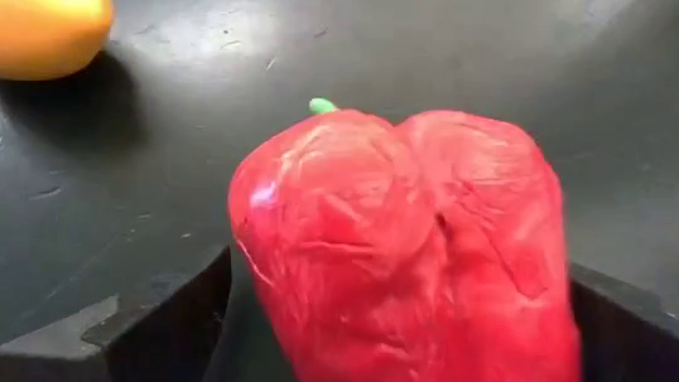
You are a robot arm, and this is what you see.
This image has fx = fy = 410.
Compute the norm of the vector from the orange lemon located at (10, 17) to the point at (350, 294). -> About 125 mm.
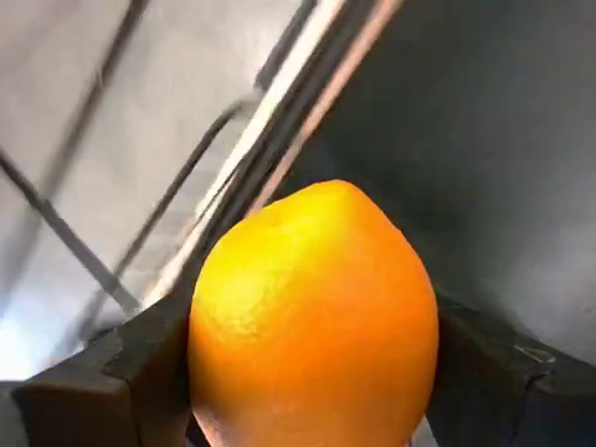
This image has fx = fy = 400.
Compute the norm of the vector from the point at (438, 58) to the smooth orange lemon located at (312, 311). -> About 257 mm.
